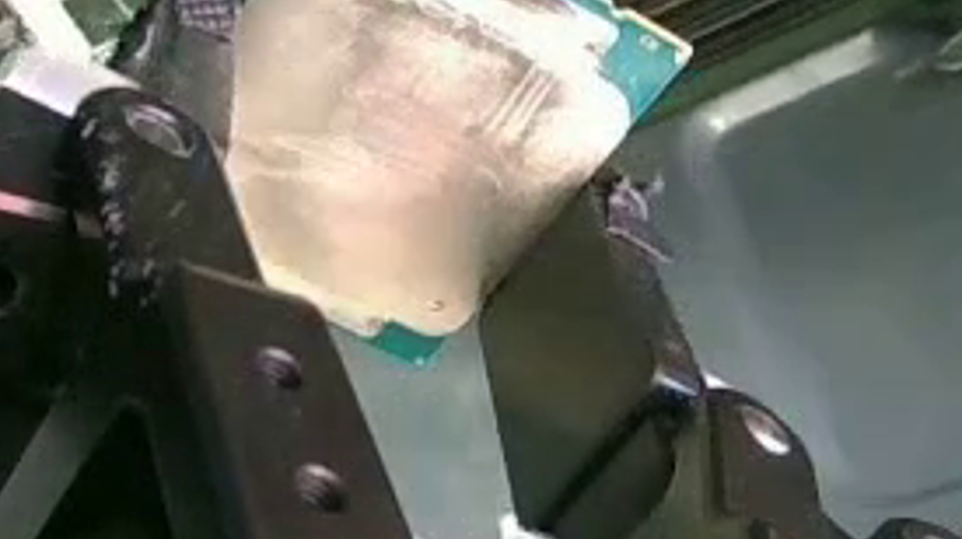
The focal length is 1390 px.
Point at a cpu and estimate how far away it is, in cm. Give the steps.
Position in the image: (414, 120)
Opposite edges: (236, 22), (557, 208)
Size in pixels = sqrt((557 - 236)^2 + (208 - 22)^2) = 371 px
Actual size ≈ 4.1 cm
Depth = focal length * actual size / size in pixels = 1390 * 4.1 / 371 = 15.4 cm
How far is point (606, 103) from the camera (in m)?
0.144
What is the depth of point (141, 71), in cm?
13.3
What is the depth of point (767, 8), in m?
0.314
